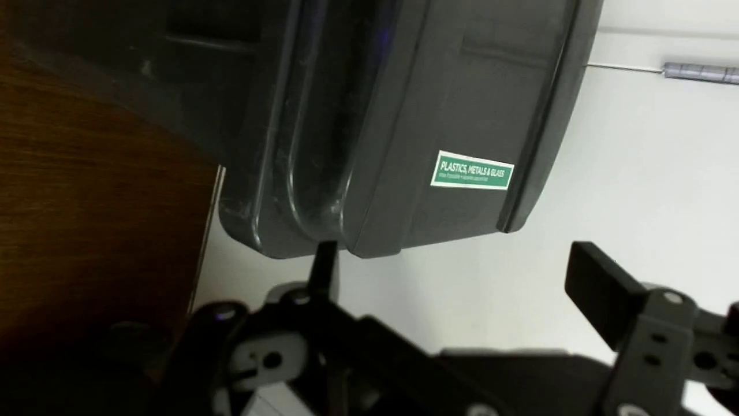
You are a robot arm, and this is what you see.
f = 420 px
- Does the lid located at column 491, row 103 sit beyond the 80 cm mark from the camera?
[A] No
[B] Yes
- A
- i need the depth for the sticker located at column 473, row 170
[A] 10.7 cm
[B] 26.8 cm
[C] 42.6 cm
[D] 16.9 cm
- C
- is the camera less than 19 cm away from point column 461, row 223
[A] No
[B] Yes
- A
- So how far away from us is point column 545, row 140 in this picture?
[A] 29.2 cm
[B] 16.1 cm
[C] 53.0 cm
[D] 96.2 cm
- C
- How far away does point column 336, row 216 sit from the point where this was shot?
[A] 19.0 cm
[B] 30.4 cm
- B
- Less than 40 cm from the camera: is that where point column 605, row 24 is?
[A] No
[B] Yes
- A
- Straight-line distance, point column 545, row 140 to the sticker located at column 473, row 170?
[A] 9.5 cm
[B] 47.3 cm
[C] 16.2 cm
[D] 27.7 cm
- C
